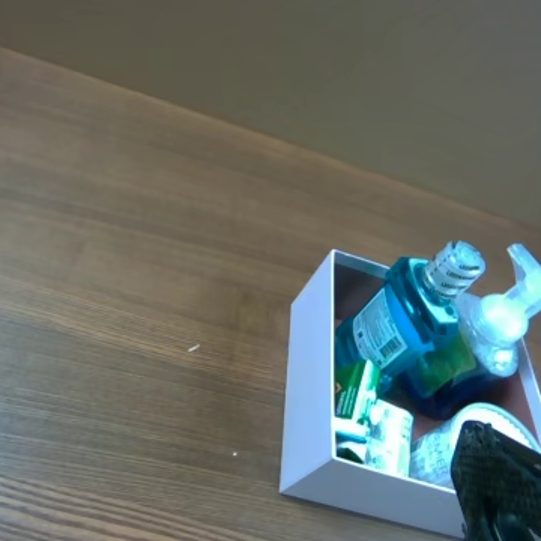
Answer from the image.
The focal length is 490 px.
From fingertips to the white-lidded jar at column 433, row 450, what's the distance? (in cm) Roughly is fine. 35 centimetres
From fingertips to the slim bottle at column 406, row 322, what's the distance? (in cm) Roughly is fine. 32 centimetres
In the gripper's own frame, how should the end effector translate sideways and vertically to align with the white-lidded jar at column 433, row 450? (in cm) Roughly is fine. right: 17 centimetres, down: 22 centimetres
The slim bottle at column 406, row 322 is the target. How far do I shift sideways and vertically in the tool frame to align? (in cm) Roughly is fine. right: 15 centimetres, down: 13 centimetres
